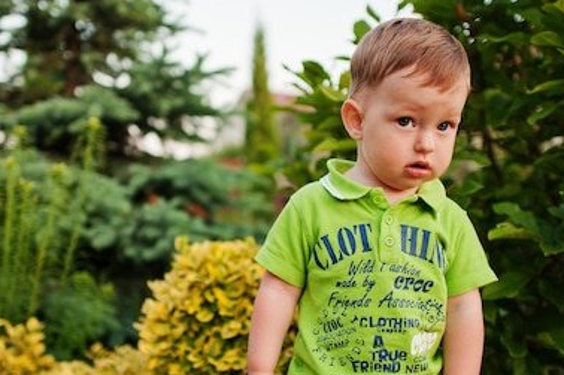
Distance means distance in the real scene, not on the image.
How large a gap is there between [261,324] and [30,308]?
200cm

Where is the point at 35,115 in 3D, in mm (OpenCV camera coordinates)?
(-1835, -533, 4217)

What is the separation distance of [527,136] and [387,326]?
133cm

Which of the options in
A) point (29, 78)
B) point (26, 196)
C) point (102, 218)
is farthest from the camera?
point (29, 78)

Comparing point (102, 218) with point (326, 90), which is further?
point (102, 218)

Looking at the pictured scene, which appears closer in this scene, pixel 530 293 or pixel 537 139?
pixel 530 293

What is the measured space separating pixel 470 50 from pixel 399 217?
1.08m

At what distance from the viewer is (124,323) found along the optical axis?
3.75 meters

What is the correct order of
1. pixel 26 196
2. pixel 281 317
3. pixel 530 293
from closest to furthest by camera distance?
pixel 281 317 → pixel 530 293 → pixel 26 196

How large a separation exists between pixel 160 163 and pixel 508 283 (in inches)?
136

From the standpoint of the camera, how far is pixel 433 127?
4.33 feet

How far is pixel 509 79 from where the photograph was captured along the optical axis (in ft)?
7.15

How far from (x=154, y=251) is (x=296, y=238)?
2.59 m

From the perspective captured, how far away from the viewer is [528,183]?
2389mm

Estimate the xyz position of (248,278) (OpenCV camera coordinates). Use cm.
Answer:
(-13, 35, 223)

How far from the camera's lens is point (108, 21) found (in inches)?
198

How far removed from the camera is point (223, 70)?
4810 mm

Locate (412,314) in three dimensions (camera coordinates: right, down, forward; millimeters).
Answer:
(299, 294, 1360)

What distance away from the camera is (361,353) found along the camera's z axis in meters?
1.36

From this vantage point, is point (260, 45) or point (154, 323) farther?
point (260, 45)

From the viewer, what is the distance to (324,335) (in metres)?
1.39

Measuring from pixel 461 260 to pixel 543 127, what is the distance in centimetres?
115

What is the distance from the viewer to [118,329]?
11.7ft
